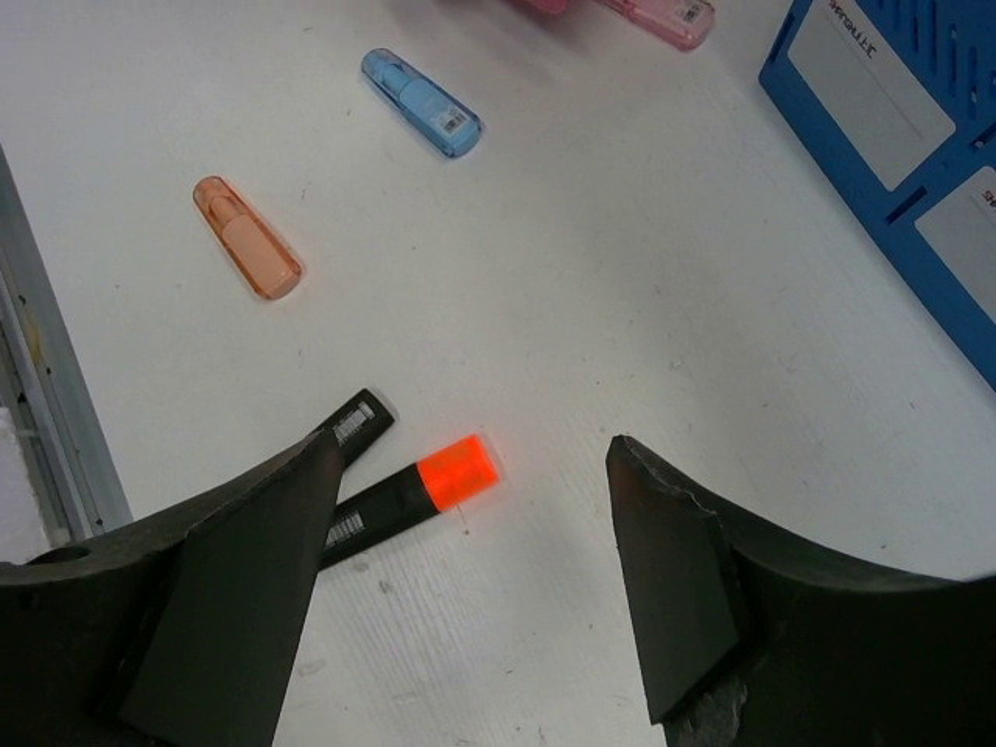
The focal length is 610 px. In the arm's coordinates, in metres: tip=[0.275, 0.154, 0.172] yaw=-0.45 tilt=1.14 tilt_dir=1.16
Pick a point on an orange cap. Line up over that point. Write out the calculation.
Orange cap: pixel (461, 470)
Going straight down, the gripper lands at: (509, 495)
Offset right in the picture: about -0.022 m
Offset up in the picture: about 0.009 m
Picture right, in the arm's axes = (cos(yaw), sin(yaw)) = (cos(-0.45), sin(-0.45)) = (0.900, -0.435)
Picture up, in the arm's axes = (-sin(yaw), cos(yaw)) = (0.435, 0.900)
Move = offset right * picture right + offset up * picture up = -0.022 * (0.900, -0.435) + 0.009 * (0.435, 0.900) = (-0.016, 0.018) m
Target = tip + move = (0.275, 0.154) + (-0.016, 0.018) = (0.259, 0.172) m
Length of the move = sqrt((-0.016)^2 + 0.018^2) = 0.024 m
Lined up before moving (within 0.02 m)? 0.024 >= 0.02, so no
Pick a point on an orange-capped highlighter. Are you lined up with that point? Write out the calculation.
Orange-capped highlighter: pixel (260, 256)
Going straight down, the gripper lands at: (509, 495)
Offset right in the picture: about -0.133 m
Offset up in the picture: about 0.124 m
Picture right, in the arm's axes = (cos(yaw), sin(yaw)) = (cos(-0.45), sin(-0.45)) = (0.900, -0.435)
Picture up, in the arm's axes = (-sin(yaw), cos(yaw)) = (0.435, 0.900)
Move = offset right * picture right + offset up * picture up = -0.133 * (0.900, -0.435) + 0.124 * (0.435, 0.900) = (-0.066, 0.169) m
Target = tip + move = (0.275, 0.154) + (-0.066, 0.169) = (0.209, 0.323) m
Length of the move = sqrt((-0.066)^2 + 0.169^2) = 0.181 m
Lined up (within 0.02 m)? 0.181 >= 0.02, so no
